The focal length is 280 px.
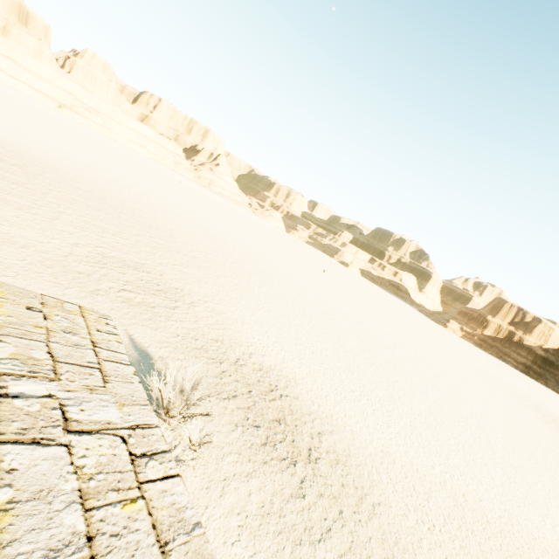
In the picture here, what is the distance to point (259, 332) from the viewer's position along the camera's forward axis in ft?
42.4

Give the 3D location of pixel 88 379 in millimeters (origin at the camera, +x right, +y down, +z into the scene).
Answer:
(-1328, 696, 1945)

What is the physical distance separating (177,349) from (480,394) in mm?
28550

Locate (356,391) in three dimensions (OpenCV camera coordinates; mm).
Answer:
(3461, 5026, 12516)

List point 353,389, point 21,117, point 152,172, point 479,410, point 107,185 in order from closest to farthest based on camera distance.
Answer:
point 353,389 < point 479,410 < point 107,185 < point 21,117 < point 152,172

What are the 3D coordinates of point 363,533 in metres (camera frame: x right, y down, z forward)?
(1.86, 5.60, 6.17)

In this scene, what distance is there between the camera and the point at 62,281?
28.7 feet

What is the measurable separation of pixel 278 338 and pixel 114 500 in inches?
477

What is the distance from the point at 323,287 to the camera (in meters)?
34.3

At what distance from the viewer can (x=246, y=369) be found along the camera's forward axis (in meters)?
9.63

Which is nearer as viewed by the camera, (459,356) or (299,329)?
(299,329)

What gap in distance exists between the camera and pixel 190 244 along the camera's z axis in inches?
808

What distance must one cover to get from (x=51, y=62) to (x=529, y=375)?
14798 centimetres

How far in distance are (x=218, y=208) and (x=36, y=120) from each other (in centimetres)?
2930

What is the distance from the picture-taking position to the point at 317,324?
1883 centimetres

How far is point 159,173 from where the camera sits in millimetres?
60062

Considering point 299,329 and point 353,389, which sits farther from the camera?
point 299,329

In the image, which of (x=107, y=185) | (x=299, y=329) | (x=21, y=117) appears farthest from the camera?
(x=21, y=117)

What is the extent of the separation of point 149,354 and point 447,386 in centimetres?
2271

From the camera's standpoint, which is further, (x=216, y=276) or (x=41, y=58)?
(x=41, y=58)

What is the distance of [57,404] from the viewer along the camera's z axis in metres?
1.62

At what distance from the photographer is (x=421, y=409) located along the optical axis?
14633 mm

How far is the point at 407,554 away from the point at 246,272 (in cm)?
1778
